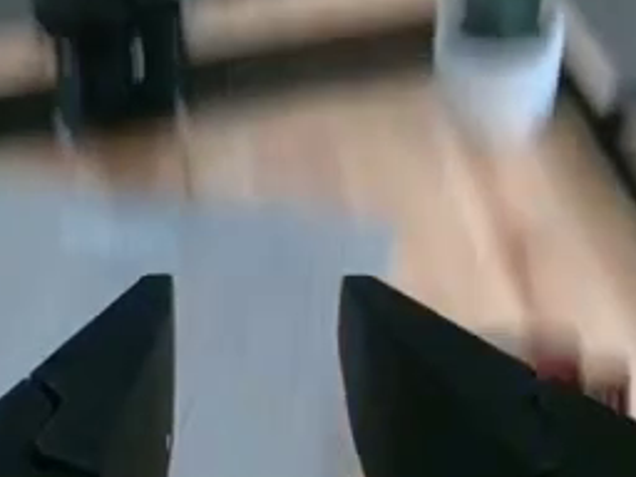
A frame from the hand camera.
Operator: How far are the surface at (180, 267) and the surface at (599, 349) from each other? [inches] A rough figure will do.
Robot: About 11 in, straight-line.
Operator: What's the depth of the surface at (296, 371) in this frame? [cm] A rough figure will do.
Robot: Somewhere near 53 cm.
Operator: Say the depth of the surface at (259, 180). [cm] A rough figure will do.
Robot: 64 cm, roughly.
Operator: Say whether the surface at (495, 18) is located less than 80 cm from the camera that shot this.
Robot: yes
